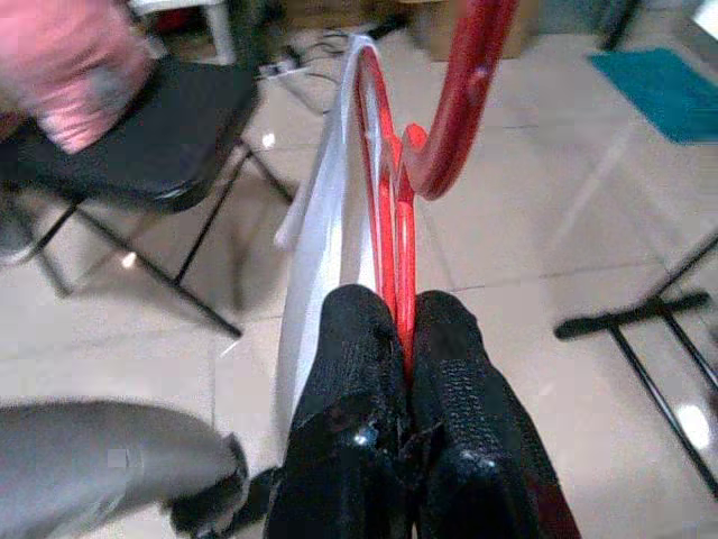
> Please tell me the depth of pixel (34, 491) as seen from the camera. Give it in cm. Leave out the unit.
27.9
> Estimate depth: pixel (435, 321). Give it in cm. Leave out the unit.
8.1
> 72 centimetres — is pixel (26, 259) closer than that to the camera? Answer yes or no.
no
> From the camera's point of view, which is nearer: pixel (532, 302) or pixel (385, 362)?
pixel (385, 362)
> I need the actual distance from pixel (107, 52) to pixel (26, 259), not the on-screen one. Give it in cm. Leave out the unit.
62.3
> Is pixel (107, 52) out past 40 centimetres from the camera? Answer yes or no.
yes
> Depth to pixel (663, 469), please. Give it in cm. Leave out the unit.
82.5
